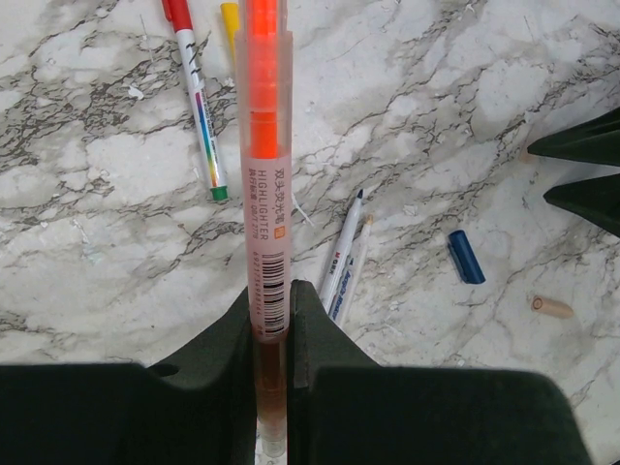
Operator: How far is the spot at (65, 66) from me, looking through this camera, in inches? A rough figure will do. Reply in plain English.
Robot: In camera coordinates, the spot at (65, 66) has a depth of 9 in.
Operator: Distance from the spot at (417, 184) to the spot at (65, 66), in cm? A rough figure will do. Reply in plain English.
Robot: The spot at (65, 66) and the spot at (417, 184) are 23 cm apart.
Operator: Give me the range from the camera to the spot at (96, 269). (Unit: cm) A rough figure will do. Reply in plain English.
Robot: The spot at (96, 269) is at a depth of 24 cm.
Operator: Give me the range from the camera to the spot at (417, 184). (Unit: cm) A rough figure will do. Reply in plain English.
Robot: From the viewpoint of this photo, the spot at (417, 184) is 30 cm away.
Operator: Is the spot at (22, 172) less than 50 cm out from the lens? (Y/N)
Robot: Y
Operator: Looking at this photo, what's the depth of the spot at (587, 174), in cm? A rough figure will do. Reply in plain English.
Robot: From the viewpoint of this photo, the spot at (587, 174) is 34 cm away.
